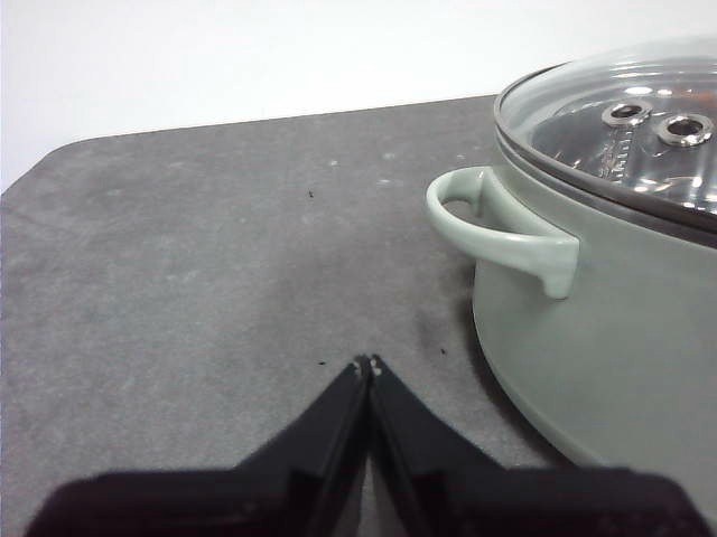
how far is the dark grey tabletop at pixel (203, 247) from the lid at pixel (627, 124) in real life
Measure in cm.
33.2 cm
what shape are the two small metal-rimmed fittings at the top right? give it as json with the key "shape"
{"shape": "round"}
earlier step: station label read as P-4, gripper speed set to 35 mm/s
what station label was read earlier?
the station label was read as P-4.
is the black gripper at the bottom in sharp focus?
no, it looks blurry compared with the surface behind it.
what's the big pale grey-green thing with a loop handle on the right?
a cooking pot
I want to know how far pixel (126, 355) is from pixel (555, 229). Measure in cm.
27.5 cm
